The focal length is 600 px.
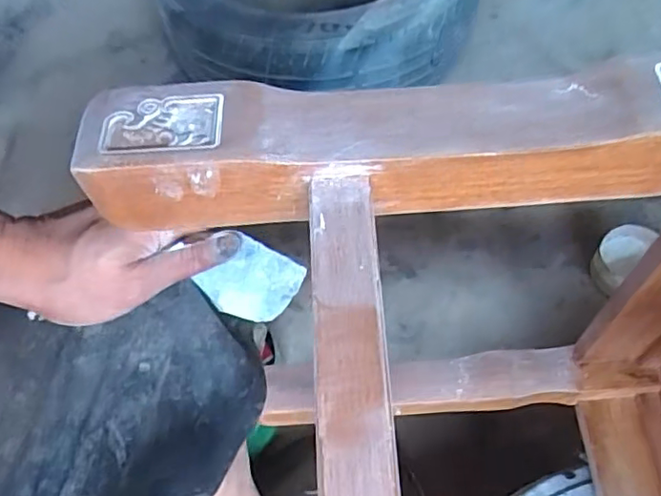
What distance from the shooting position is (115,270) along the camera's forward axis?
0.33m

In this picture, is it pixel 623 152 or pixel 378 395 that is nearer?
pixel 378 395

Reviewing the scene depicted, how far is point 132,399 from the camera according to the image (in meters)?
0.35

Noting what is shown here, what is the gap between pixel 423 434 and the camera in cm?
74.6

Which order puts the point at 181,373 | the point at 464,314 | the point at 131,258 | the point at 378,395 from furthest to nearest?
the point at 464,314
the point at 181,373
the point at 131,258
the point at 378,395

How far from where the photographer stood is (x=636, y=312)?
1.565ft

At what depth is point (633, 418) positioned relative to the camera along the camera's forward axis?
57.4 cm

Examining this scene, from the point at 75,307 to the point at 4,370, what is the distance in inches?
2.14

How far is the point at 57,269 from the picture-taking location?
32.4cm

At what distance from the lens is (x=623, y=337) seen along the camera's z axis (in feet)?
1.73

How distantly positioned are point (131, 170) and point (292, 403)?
1.245 feet

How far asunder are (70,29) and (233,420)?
1.20 m

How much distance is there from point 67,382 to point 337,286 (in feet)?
0.64

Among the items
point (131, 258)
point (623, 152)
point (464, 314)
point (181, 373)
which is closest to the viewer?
point (623, 152)

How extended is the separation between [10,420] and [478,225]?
678mm

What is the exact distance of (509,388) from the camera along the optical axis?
1.853ft

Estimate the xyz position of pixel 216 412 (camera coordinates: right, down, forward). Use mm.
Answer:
(-80, 117, 430)

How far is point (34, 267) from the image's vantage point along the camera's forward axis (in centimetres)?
32.3

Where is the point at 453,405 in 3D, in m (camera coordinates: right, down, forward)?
(0.120, 0.154, 0.580)

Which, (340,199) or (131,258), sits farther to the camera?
(131,258)

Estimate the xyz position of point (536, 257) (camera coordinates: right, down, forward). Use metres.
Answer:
(0.299, 0.013, 0.856)

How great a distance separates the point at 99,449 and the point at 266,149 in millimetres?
199

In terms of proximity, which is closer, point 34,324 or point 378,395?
point 378,395
